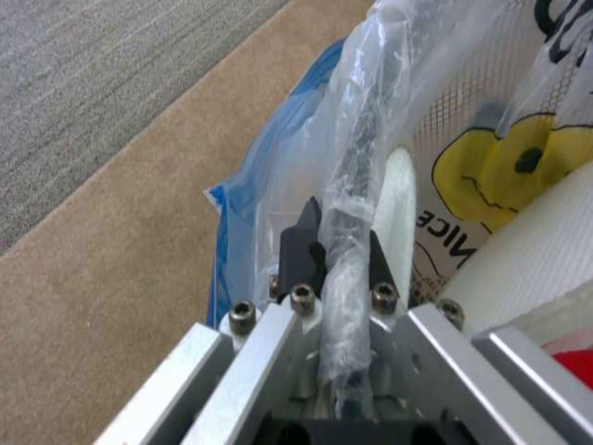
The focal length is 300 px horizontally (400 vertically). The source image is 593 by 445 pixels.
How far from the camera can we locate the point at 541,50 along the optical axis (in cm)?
14.0

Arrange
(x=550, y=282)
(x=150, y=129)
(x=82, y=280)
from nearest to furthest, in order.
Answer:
1. (x=550, y=282)
2. (x=82, y=280)
3. (x=150, y=129)

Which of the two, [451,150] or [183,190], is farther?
[183,190]

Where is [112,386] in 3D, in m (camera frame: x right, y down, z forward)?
(-0.231, 0.151, 0.375)

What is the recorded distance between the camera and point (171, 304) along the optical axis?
1.400 ft

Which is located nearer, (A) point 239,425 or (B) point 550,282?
(A) point 239,425

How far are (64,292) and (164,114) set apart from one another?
279 millimetres

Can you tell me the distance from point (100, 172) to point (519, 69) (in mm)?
549

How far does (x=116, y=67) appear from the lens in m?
0.59

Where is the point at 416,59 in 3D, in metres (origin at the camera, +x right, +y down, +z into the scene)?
(0.055, -0.058, 0.139)

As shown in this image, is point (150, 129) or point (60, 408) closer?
point (60, 408)

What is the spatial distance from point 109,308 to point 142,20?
0.49 m

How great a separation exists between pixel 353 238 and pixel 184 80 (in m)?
0.59

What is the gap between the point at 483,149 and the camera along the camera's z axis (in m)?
0.17

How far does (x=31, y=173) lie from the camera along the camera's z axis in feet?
1.54

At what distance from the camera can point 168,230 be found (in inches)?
18.50

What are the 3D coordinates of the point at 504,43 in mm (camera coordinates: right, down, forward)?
(98, -65, 142)

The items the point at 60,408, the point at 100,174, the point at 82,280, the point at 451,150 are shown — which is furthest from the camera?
the point at 100,174

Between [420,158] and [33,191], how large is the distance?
559 mm

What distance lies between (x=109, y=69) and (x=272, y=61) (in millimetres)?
327

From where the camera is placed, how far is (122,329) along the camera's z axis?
403mm

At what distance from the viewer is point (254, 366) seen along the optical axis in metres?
0.07

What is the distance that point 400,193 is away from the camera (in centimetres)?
14.6
